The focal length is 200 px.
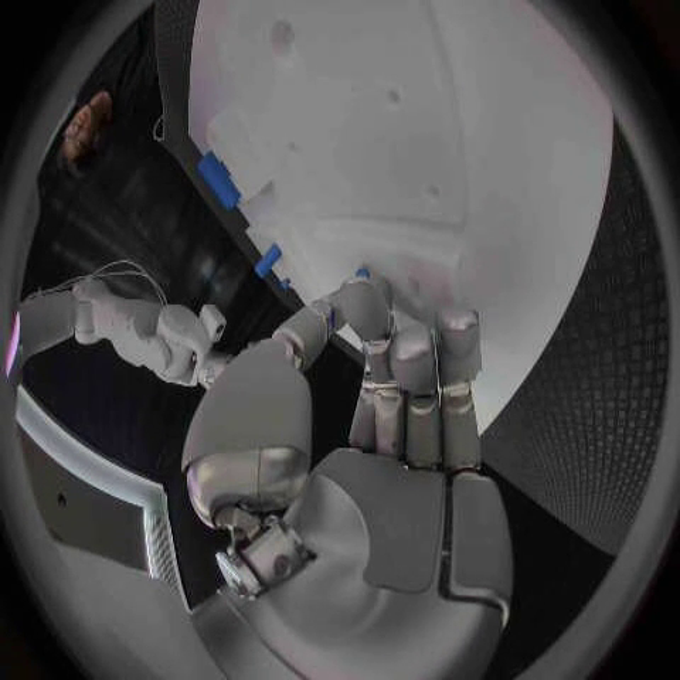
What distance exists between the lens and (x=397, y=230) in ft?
0.322

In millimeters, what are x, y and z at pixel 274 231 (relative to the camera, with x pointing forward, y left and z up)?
(197, 78, 98)

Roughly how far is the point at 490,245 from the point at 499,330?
44 mm

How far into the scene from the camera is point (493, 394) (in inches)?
5.01

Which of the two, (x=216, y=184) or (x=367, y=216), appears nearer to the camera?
(x=367, y=216)

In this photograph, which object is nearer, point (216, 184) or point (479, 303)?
point (479, 303)

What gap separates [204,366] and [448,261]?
0.360 metres

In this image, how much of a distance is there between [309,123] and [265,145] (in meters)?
0.063

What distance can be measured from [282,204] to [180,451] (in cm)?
176.3

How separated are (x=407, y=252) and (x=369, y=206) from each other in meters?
0.028

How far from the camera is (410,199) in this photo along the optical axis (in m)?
0.071

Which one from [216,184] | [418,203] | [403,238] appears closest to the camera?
[418,203]

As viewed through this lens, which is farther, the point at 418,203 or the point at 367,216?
the point at 367,216

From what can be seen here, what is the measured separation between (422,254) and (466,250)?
2.2 centimetres

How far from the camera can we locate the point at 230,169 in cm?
15.5

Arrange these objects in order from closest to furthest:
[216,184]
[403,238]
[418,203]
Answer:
[418,203] → [403,238] → [216,184]

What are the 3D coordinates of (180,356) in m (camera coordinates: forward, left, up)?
(0.262, 0.281, -0.022)

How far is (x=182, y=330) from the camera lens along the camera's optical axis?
25.1 centimetres

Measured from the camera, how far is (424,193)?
0.064m

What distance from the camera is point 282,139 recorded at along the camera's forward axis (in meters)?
0.093

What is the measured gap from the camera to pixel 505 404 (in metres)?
0.129

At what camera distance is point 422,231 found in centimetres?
8.7

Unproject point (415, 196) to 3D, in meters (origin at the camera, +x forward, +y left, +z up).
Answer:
(0.068, -0.030, 0.047)
